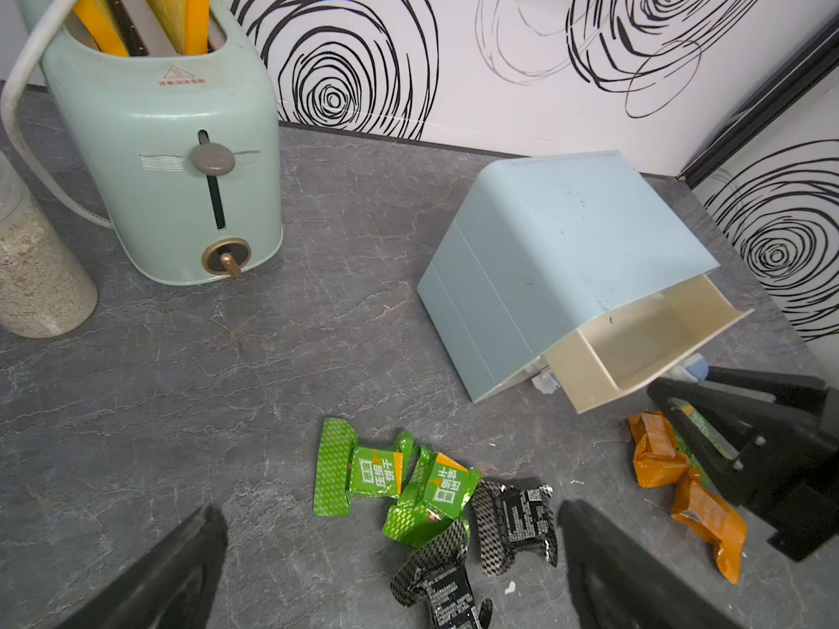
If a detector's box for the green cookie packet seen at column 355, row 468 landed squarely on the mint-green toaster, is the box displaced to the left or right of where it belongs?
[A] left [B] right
[A]
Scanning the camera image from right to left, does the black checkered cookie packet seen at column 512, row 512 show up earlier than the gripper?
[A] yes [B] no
[A]
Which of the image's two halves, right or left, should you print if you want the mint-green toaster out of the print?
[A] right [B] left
[A]
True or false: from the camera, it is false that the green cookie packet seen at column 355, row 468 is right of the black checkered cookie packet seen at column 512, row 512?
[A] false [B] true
[B]
